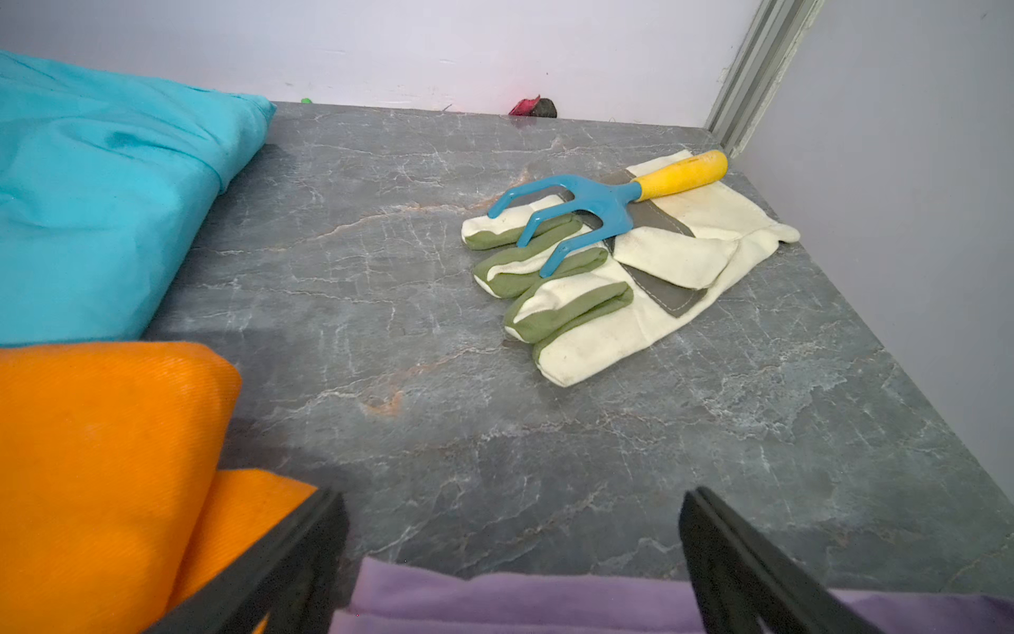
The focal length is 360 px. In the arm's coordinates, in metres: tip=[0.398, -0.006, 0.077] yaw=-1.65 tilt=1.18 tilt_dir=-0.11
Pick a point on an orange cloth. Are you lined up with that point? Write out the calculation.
Orange cloth: at (114, 415)
Spot straight below the gripper: (494, 557)
Gap right in the picture ≈ -0.132 m
Gap up in the picture ≈ 0.028 m
Picture right, in the arm's axes = (cos(yaw), sin(yaw)) = (cos(-1.65), sin(-1.65)) = (-0.079, -0.997)
Picture up, in the arm's axes = (-sin(yaw), cos(yaw)) = (0.997, -0.079)
Move = gap right × picture right + gap up × picture up = -0.132 × (-0.079, -0.997) + 0.028 × (0.997, -0.079) = (0.038, 0.129) m
New position = tip + move = (0.398, -0.006) + (0.038, 0.129) = (0.436, 0.123) m
Distance to move = √(0.038² + 0.129²) = 0.134 m
Lined up (within 0.02 m)? 0.134 ≥ 0.02, so no
